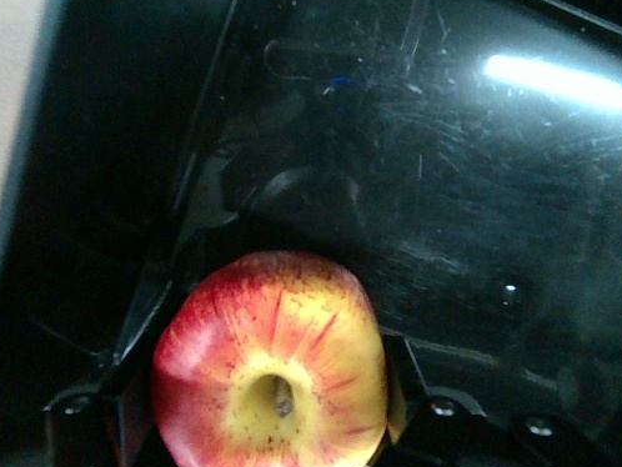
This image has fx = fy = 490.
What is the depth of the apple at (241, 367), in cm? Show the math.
Real size ≈ 6.5 cm
Endpoints: (153, 367), (386, 367)
Apparent size = 386 - 153 = 233 px
Depth = focal length · real size / apparent size = 490 · 6.5 / 233 = 13.7 cm
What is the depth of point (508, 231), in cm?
19.7
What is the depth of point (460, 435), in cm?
10.3
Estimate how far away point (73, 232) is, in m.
0.139
